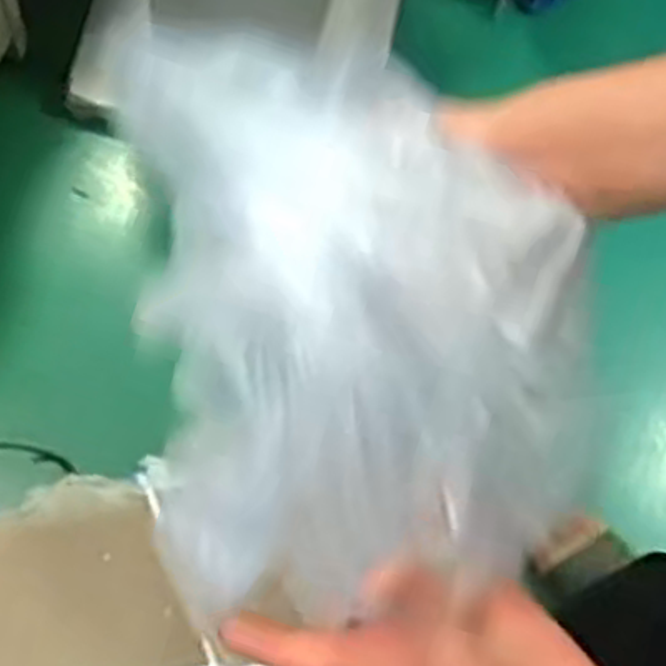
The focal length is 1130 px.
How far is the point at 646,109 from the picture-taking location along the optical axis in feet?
1.433

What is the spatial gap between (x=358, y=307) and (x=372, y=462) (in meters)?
0.056

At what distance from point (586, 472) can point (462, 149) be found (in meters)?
0.882

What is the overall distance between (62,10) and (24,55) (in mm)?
72

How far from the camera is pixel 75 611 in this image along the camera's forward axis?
61.1 cm

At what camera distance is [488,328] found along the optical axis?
39.6cm

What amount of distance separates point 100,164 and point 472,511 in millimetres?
947

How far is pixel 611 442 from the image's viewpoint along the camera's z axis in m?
1.250

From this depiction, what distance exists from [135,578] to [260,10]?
0.675m

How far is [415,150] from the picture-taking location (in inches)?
15.39

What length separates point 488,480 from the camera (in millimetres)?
405

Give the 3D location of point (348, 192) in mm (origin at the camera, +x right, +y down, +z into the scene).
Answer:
(5, -47, 378)

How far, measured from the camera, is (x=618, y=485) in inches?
48.51

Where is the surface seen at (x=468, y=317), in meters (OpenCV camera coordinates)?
(0.045, -0.006, 0.393)

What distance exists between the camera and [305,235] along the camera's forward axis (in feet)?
1.225

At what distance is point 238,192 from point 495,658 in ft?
0.602

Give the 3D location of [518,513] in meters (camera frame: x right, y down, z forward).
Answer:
(0.065, 0.063, 0.418)

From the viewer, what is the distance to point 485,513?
0.410 meters
